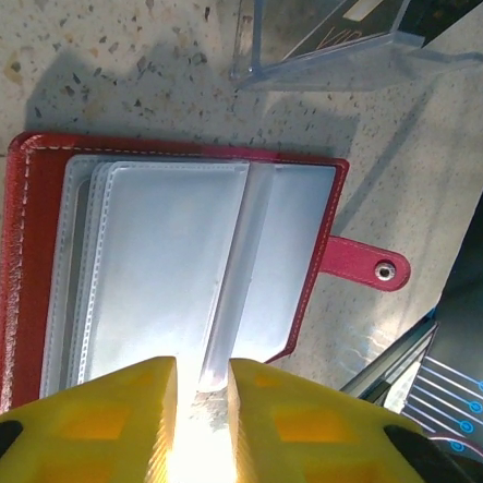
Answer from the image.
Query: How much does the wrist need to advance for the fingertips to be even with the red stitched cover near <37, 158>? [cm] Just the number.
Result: 1.7
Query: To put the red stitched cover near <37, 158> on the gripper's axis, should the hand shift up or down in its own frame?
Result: up
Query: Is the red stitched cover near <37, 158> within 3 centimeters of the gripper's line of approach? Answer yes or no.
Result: No
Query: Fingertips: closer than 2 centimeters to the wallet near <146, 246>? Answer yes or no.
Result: No
